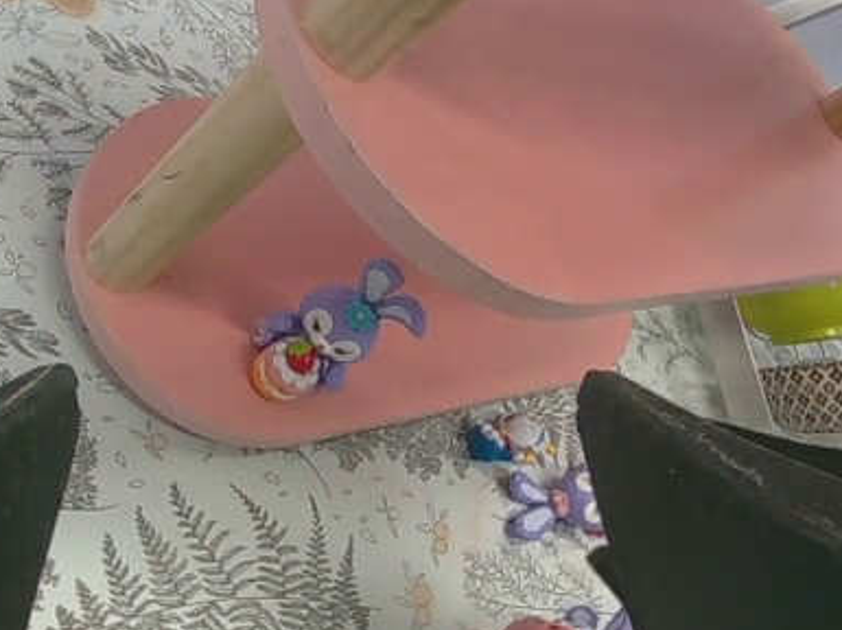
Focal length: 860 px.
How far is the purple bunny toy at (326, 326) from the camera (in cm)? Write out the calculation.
Physical span ≈ 3.5 cm
Endpoints: (308, 293), (347, 364)
Span in pixels = √((347 − 308)² + (364 − 293)²) = 81 px
Distance from the camera = focal length × physical span ÷ span in pixels = 860 × 3.5 ÷ 81 = 37.2 cm
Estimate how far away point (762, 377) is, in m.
0.623
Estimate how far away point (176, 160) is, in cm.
29.7
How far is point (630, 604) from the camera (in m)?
0.125
